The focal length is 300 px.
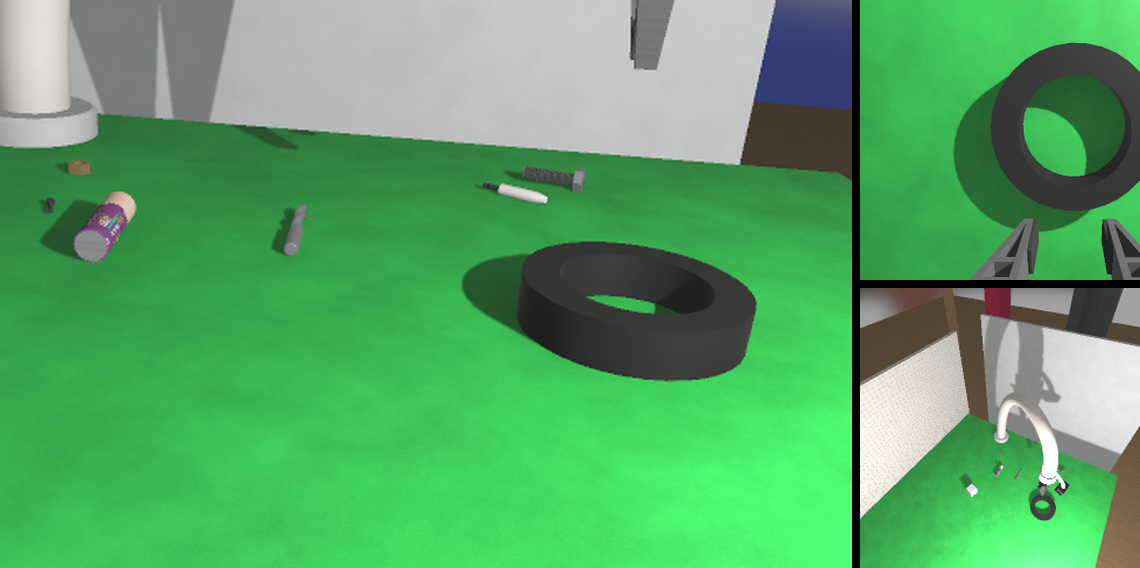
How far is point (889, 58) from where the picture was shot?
241mm

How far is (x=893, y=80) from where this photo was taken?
244 mm

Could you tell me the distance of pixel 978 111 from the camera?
9.27 inches

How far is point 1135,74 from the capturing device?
18.4cm

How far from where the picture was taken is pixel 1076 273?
0.815 feet

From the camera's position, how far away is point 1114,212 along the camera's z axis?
230 millimetres

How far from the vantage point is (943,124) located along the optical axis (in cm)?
24.3

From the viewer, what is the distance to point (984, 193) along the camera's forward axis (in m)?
0.25

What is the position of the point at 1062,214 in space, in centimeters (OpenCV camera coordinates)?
(5.1, 6.1, 23.9)

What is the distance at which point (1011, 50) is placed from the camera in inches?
8.71
